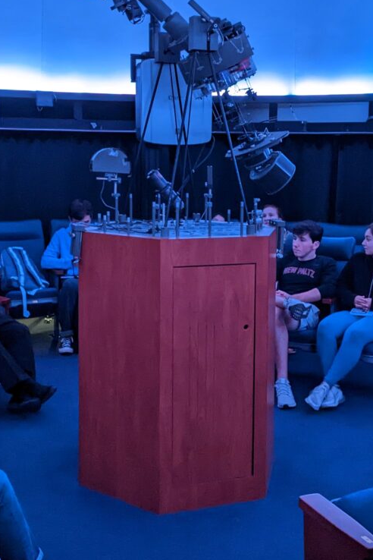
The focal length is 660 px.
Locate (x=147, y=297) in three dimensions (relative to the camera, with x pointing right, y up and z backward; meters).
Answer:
(-0.15, -0.06, -2.49)

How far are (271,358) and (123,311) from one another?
682mm

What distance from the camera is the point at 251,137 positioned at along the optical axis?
278 cm

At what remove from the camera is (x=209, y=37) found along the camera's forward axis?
2545mm

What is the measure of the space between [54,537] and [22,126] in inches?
179

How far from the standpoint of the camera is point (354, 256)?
4.31 metres

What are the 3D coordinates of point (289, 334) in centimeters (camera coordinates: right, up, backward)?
(65, -34, -423)

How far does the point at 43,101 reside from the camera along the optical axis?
6.28 m

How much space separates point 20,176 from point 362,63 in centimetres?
368

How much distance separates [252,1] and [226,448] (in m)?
5.50

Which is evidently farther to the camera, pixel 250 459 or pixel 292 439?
pixel 292 439

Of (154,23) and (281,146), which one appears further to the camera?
(281,146)

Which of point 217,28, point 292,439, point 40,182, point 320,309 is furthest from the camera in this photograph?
point 40,182

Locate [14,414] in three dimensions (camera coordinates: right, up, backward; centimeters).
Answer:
(-95, -74, -368)

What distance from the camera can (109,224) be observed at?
2929mm

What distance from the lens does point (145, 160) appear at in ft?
20.9

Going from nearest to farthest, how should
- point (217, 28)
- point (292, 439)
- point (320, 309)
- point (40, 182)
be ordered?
point (217, 28), point (292, 439), point (320, 309), point (40, 182)

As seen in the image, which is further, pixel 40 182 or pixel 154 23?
pixel 40 182

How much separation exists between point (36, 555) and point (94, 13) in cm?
594

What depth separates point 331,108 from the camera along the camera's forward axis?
6.96 m

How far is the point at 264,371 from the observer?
2.68m

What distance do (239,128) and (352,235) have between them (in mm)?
1375

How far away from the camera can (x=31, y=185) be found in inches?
251
